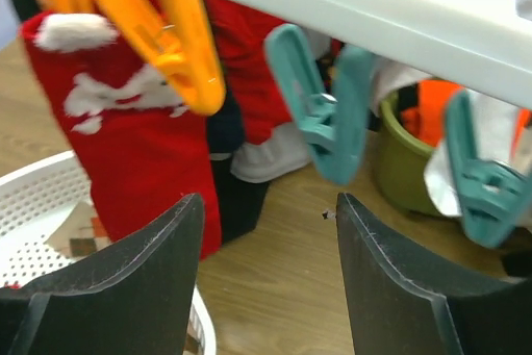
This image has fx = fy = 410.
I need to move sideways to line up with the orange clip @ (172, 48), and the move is 1.3 in to the left.
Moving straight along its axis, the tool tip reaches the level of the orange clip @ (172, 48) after 1.6 in.
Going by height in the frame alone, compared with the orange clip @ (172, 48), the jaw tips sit lower.
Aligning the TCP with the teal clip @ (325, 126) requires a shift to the right.
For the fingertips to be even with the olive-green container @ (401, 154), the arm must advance 8.6 in.
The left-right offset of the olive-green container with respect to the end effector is 5.6 in to the right.
